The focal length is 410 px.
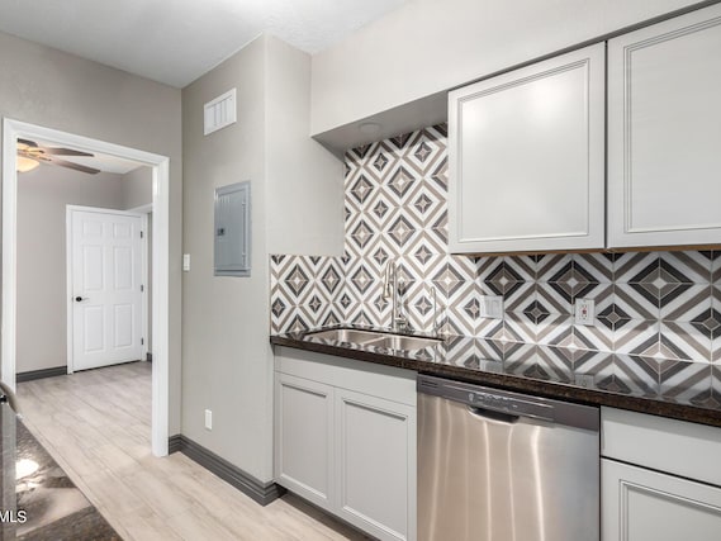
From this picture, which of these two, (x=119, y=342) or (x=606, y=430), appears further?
(x=119, y=342)

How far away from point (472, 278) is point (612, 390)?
1.00 m

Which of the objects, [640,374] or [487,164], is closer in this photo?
[640,374]

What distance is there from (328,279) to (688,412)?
1.90 m

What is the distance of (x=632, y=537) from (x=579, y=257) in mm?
1080

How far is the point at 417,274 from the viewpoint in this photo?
242 centimetres

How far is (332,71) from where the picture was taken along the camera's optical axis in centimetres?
243

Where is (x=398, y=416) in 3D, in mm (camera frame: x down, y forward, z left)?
(627, 1782, -161)

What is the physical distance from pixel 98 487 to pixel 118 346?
139 inches

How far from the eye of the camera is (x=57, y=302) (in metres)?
4.96

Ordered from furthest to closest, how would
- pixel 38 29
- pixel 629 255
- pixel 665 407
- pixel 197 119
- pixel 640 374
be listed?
1. pixel 197 119
2. pixel 38 29
3. pixel 629 255
4. pixel 640 374
5. pixel 665 407

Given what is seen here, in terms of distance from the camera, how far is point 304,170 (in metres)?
2.55

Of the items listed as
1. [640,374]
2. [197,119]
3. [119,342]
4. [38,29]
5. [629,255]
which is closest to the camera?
[640,374]

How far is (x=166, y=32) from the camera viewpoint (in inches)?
90.1

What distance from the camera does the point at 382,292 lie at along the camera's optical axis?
2574mm

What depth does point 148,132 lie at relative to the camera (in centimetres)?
283

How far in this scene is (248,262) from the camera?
7.96 feet

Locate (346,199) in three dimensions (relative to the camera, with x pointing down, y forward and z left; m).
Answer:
(-0.48, 2.78, 0.10)

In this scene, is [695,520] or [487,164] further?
[487,164]

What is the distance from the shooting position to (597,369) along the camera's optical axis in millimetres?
1552

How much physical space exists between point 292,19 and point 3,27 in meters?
1.58

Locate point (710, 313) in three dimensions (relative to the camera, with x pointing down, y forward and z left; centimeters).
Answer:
(16, 163, -133)

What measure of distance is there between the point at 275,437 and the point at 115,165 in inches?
176
